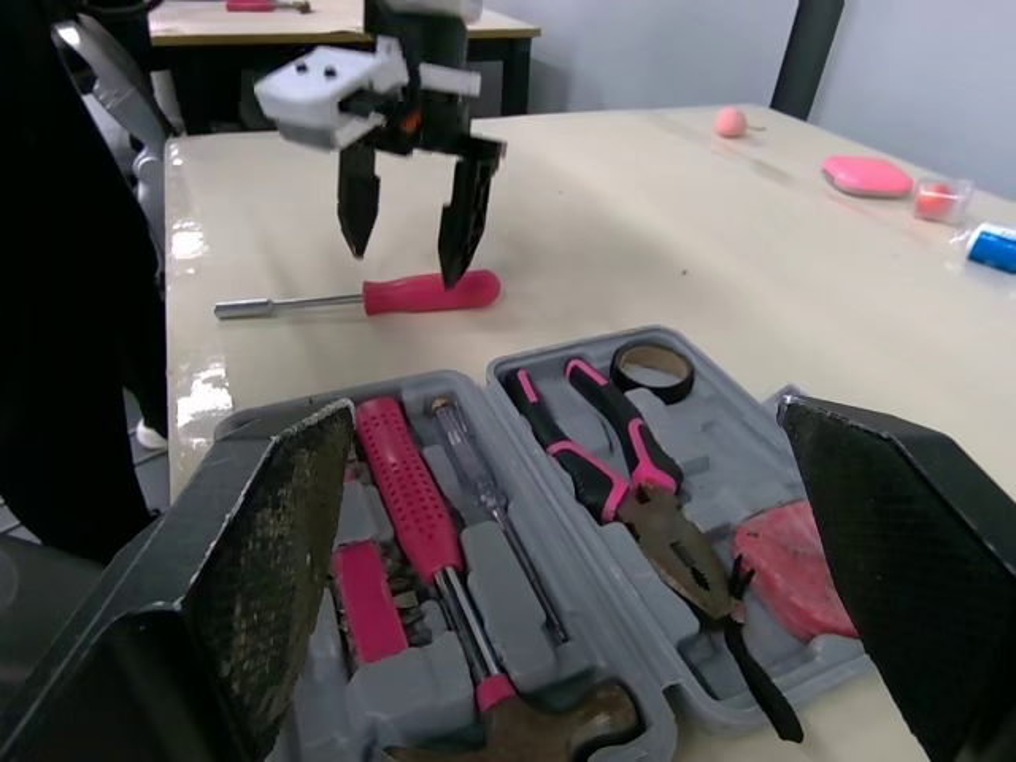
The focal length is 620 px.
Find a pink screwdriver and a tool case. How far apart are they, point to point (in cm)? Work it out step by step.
Pink screwdriver: at (418, 292), depth ≈ 38.4 cm
Tool case: at (637, 635), depth ≈ 20.8 cm
Difference in the image plane ≈ 17.1 cm
Depth difference = 38.4 − 20.8 = 17.6 cm
Total distance = √(difference in the image plane² + depth difference²) = √(17.1² + 17.6²) = 24.5 cm
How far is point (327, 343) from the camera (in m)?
0.359
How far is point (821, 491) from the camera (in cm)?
8.7
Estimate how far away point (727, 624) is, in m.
0.216
